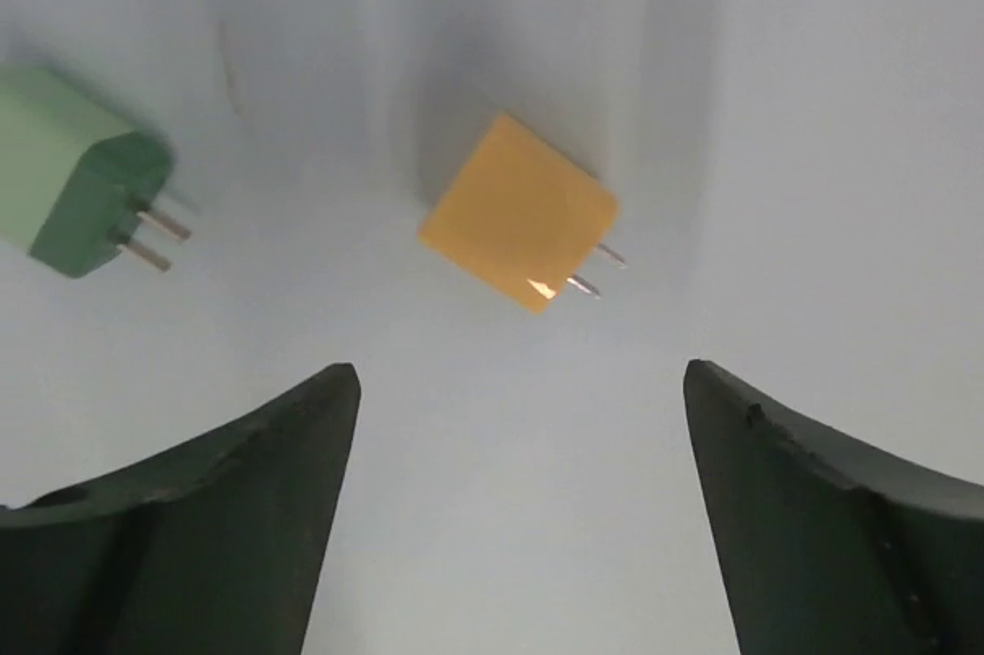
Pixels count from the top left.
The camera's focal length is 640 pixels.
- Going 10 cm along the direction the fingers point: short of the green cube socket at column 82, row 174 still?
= no
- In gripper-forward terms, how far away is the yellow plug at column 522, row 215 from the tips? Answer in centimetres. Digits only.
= 4.8
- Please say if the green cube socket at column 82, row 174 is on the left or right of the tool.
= left
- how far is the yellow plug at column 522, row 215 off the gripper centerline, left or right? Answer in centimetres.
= 0.1 right
